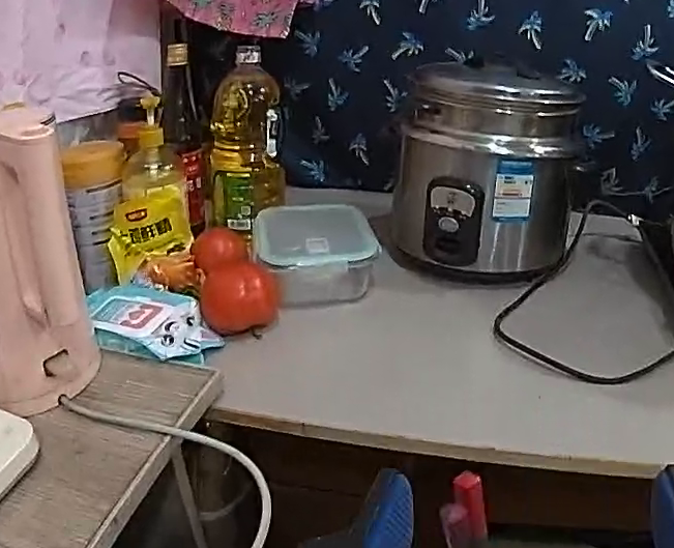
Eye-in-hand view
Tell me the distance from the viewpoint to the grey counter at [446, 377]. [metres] About 0.626 metres from the camera.
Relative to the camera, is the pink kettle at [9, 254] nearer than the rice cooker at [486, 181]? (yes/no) yes
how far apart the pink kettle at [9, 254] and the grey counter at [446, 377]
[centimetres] Roughly 42.9 centimetres in a straight line.
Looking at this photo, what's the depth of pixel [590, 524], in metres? That's 0.646 metres.
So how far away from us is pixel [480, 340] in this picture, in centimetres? 69.1 centimetres.
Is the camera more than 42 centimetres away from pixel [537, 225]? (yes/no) yes
